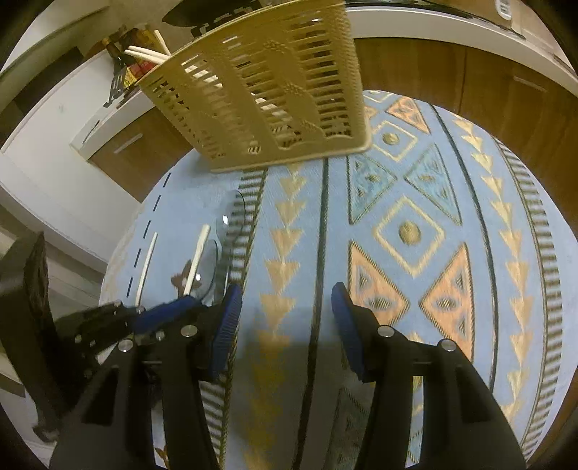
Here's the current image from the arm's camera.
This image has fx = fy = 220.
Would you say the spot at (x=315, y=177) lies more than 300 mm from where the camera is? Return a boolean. false
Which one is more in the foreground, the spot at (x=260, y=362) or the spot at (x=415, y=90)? the spot at (x=260, y=362)
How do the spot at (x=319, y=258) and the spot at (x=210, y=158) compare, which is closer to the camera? the spot at (x=319, y=258)
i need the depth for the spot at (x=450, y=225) 133 mm
